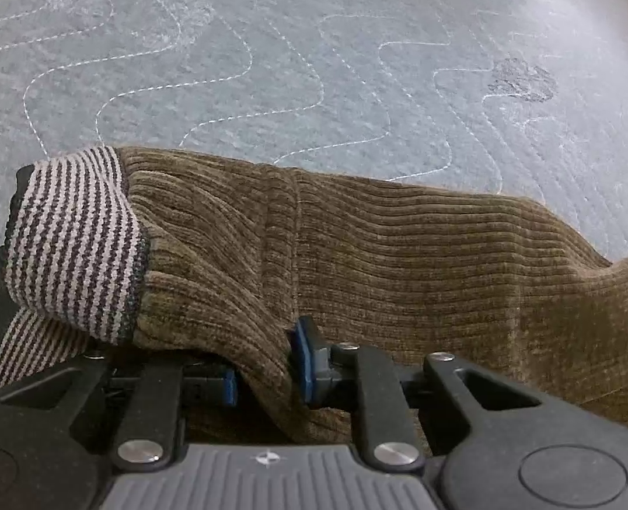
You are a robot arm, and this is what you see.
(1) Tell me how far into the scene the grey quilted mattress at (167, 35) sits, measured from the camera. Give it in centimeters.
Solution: 27.8 centimeters
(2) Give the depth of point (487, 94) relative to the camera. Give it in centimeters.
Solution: 38.1 centimeters
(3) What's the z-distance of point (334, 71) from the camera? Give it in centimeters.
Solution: 31.8 centimeters
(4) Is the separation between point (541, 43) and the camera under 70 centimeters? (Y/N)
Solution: Y
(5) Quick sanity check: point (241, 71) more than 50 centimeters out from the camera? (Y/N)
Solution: N
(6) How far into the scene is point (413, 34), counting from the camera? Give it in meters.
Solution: 0.375 meters
